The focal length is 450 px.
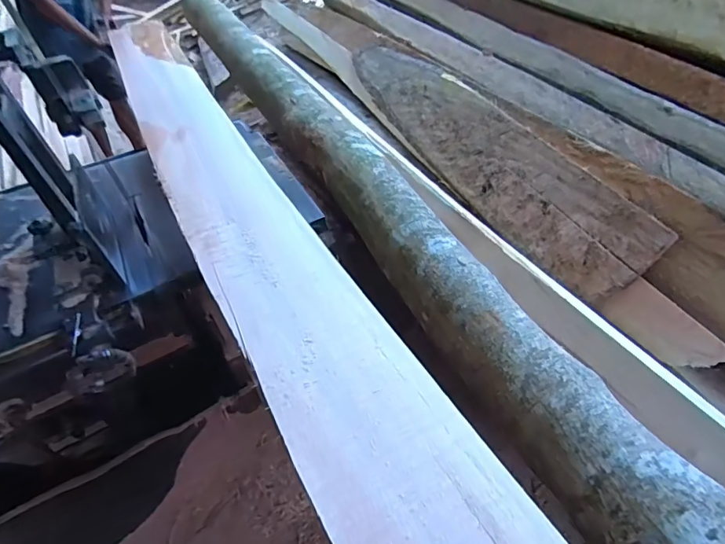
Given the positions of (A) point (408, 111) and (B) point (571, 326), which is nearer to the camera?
(B) point (571, 326)

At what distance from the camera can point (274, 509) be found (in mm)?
1382

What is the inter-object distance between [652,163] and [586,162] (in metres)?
0.181

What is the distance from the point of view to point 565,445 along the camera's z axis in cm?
67.9

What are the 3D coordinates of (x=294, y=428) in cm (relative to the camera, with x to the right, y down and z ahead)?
(-10.2, 23.7, 69.3)

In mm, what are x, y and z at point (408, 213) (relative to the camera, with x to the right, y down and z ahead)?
(107, -133, 1020)

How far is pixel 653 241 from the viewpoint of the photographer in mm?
915

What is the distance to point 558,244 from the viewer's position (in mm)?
1047

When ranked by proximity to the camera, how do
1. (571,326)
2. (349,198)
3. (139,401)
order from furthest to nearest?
(139,401) → (349,198) → (571,326)

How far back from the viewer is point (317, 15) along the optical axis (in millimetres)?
2181

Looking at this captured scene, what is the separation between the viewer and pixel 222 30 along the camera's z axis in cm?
191.2

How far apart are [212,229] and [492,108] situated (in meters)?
0.843

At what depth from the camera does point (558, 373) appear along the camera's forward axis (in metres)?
0.730

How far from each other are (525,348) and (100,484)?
1.278 m

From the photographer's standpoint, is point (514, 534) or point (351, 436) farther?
point (351, 436)

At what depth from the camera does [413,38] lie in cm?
174.0

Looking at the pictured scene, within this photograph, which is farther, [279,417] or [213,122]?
[213,122]

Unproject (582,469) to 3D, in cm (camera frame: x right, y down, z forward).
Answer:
(33.0, 29.6, 65.4)

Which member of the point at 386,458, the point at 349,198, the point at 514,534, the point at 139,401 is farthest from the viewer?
the point at 139,401

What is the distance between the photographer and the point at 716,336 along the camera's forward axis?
0.833 meters

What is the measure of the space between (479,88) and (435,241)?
64.7 centimetres

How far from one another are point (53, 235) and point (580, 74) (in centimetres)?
145.7

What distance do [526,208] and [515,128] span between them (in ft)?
0.824
